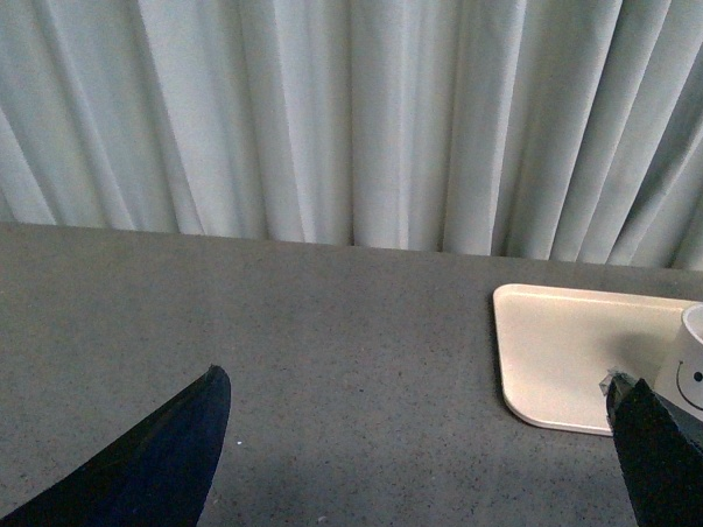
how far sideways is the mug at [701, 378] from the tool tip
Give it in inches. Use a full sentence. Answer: Centering the tool tip on the mug at [701, 378] calls for a sideways translation of 10.1 in to the right.
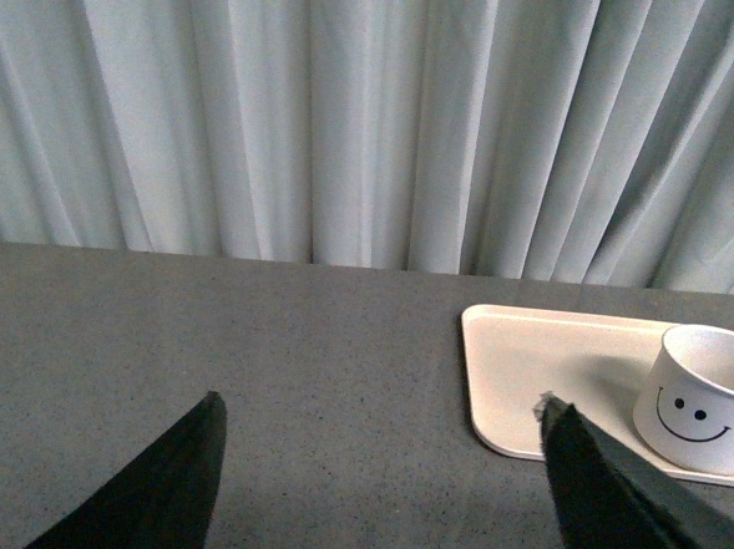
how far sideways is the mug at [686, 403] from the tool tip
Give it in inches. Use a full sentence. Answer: Centering the tool tip on the mug at [686, 403] calls for a sideways translation of 10.1 in to the right.
